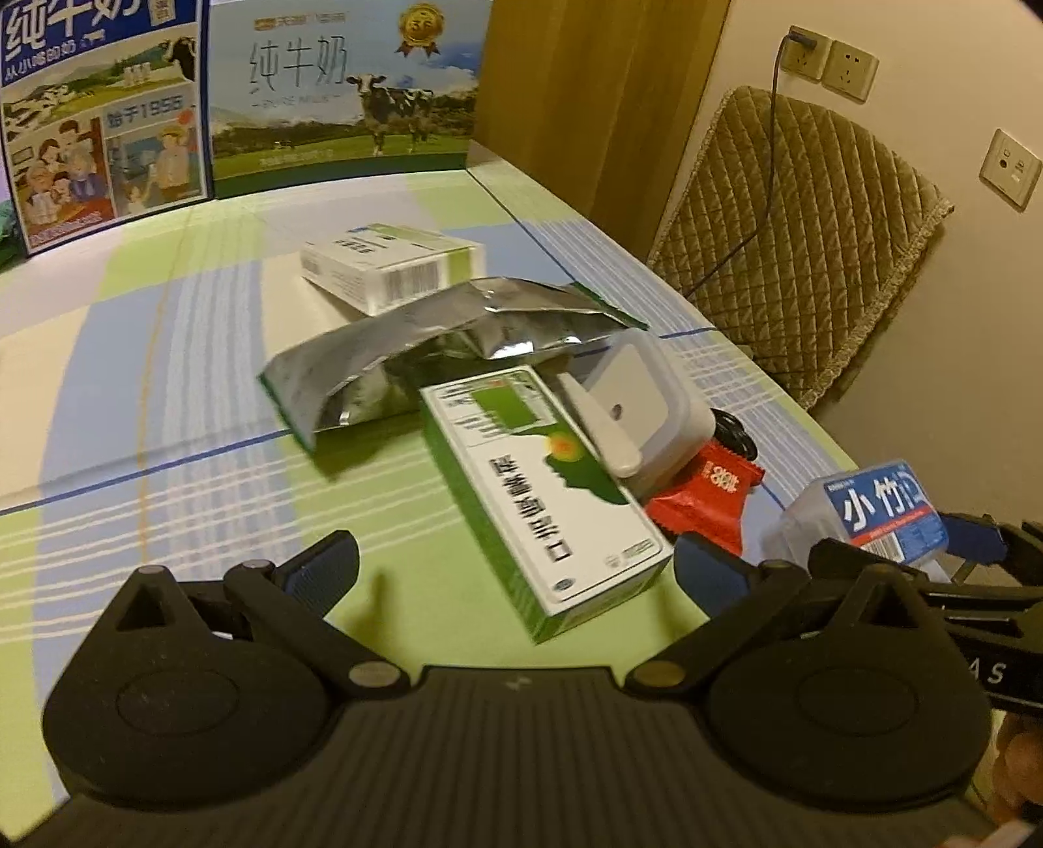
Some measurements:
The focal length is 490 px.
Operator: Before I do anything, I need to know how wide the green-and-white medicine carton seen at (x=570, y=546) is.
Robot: The estimated width of the green-and-white medicine carton seen at (x=570, y=546) is 5.9 centimetres.
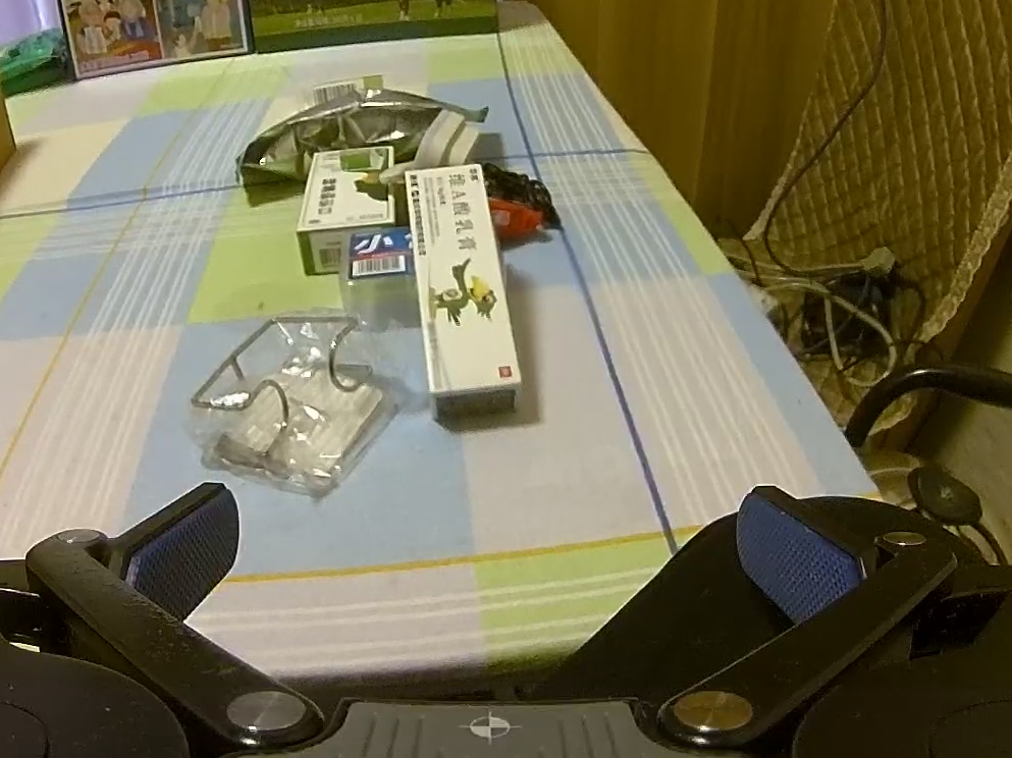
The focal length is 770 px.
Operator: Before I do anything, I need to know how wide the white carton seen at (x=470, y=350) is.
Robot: The estimated width of the white carton seen at (x=470, y=350) is 4.0 centimetres.
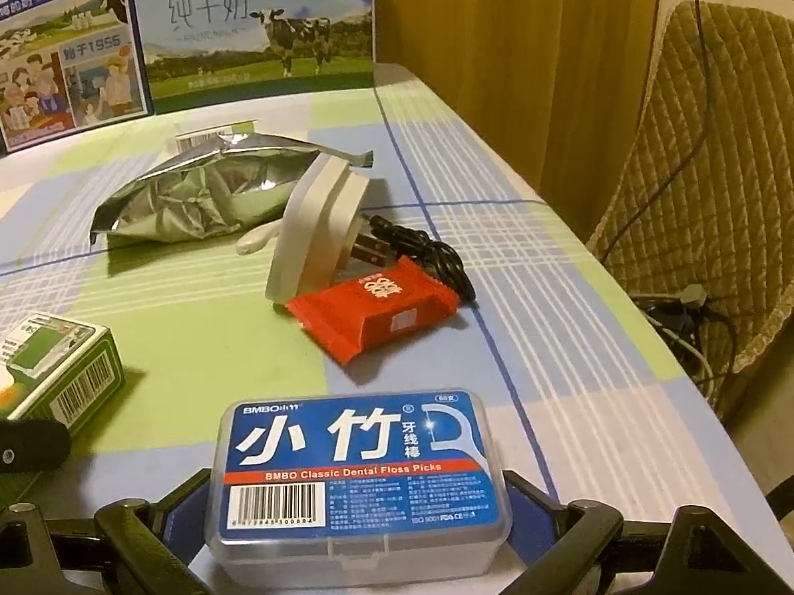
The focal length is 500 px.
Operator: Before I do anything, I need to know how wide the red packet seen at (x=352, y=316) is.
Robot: The estimated width of the red packet seen at (x=352, y=316) is 3.1 centimetres.
